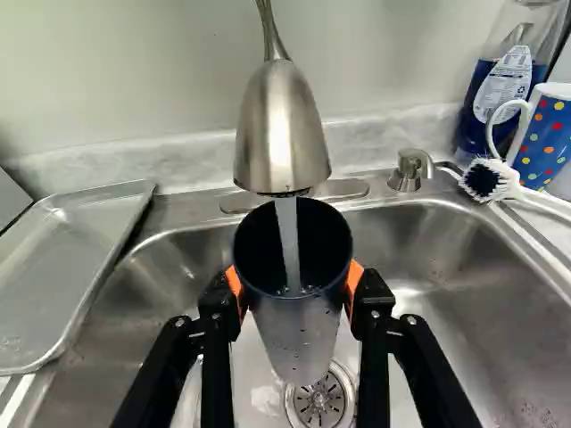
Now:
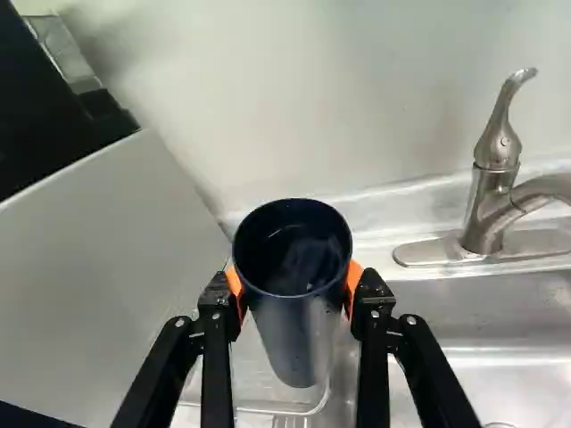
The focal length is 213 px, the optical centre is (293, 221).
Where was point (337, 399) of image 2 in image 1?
hidden
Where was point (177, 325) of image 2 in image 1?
on the gripper
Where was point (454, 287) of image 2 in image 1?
hidden
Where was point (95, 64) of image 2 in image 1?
out of view
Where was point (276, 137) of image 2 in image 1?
[67, 50]
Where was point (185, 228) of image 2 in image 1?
out of view
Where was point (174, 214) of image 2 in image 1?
out of view
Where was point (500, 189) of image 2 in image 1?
hidden
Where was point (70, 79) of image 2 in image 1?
out of view
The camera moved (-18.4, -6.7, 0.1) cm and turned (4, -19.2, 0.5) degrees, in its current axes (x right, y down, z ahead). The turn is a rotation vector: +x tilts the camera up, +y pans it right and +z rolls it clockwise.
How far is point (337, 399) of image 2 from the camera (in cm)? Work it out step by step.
In image 1: hidden, so can't triangulate
Depth by eye ~ 38.4 cm
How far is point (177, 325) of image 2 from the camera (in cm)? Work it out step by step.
In image 1: it moves with the camera, so can't triangulate
Depth by eye ~ 11.7 cm
